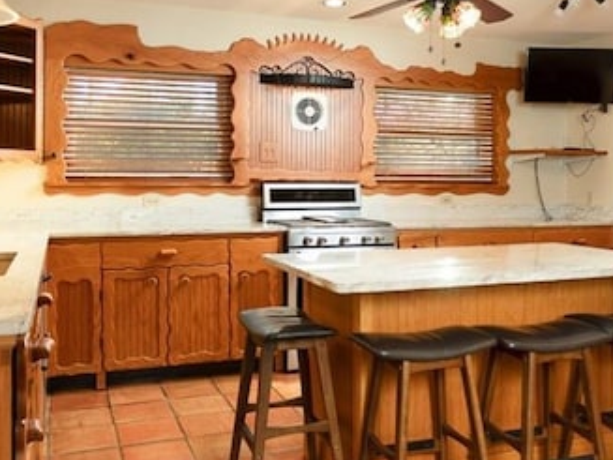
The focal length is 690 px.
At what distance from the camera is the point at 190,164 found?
189 inches

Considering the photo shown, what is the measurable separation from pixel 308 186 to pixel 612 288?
2.49 meters

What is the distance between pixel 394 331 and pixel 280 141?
2.66 meters

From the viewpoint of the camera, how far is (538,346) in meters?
2.31

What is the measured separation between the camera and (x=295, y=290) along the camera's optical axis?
441cm

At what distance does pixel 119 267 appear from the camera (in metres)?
4.10

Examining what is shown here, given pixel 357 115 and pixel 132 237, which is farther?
pixel 357 115

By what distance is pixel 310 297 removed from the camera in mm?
2994

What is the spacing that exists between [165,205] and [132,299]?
0.84 m

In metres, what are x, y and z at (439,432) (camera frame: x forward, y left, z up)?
(2.56, -0.50, -0.75)

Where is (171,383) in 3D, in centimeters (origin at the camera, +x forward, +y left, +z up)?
(427, 82, -93)

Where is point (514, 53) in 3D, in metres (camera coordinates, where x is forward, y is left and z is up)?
(5.49, -1.70, 1.44)

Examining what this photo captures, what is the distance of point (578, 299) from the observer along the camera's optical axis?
2.82 meters

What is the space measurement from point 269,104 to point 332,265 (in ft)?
8.27

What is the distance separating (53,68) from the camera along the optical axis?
4.42 meters

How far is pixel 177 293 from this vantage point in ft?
13.9

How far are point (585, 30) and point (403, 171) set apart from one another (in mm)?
1751

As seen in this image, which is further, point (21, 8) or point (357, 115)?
point (357, 115)

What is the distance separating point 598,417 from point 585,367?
0.21m

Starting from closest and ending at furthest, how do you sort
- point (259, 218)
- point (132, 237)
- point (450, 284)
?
1. point (450, 284)
2. point (132, 237)
3. point (259, 218)

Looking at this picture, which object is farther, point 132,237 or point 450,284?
point 132,237

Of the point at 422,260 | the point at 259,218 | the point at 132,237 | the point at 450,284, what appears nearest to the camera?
the point at 450,284

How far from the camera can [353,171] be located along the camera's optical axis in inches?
201
